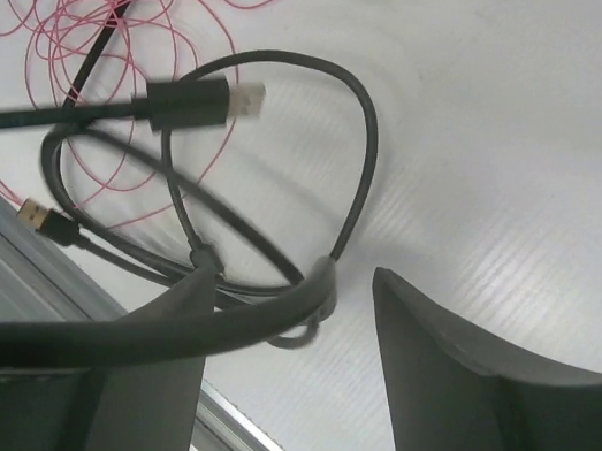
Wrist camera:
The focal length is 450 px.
What's farther from the viewpoint: the surface at (x=482, y=62) or the surface at (x=193, y=91)?
Answer:
The surface at (x=482, y=62) sits farther back.
Find the distance between the surface at (x=493, y=265) and the surface at (x=482, y=62). Use cm. Roughly is fine.
Answer:
Straight line: 11 cm.
Which is further into the scene, the surface at (x=592, y=180) or the surface at (x=74, y=23)?
Answer:
My answer is the surface at (x=74, y=23).
Tell me how far it is between the surface at (x=74, y=23) and the surface at (x=592, y=180). Use cm. Roughly is fine.
Answer:
34 cm or so.
